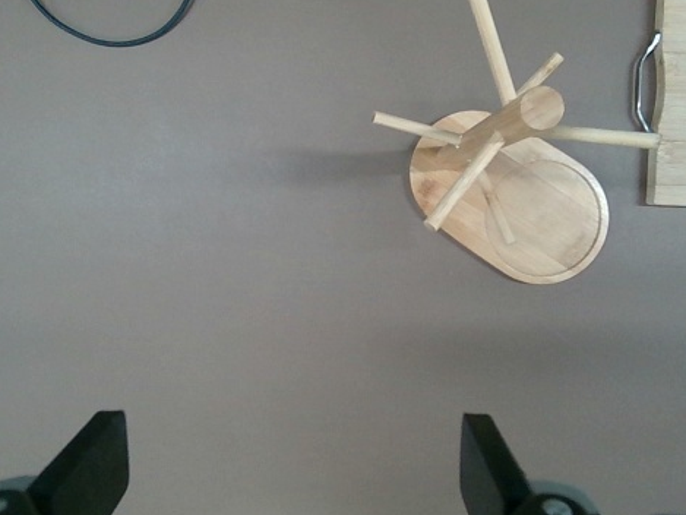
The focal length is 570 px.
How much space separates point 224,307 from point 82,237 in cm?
17.2

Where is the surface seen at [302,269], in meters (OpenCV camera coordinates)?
(-0.044, 0.013, 0.607)

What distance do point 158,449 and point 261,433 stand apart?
11.4cm

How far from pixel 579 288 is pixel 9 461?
2.132 feet

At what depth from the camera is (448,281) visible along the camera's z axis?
23.93 inches

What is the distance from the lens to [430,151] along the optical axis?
0.585m

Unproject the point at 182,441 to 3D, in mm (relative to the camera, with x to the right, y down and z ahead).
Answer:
(-176, 200, 621)

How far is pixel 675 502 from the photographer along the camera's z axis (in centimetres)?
62.5

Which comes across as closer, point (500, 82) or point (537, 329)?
point (500, 82)

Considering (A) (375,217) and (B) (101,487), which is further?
(A) (375,217)

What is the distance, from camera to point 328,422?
0.619m

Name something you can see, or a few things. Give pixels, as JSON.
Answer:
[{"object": "rack", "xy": [506, 155]}]

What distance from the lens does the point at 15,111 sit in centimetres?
59.5

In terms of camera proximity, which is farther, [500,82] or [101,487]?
[500,82]

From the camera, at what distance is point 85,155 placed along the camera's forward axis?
0.598 metres

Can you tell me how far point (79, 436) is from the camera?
13.5 cm

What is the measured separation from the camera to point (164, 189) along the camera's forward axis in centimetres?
60.1

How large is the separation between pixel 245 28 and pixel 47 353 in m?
0.412
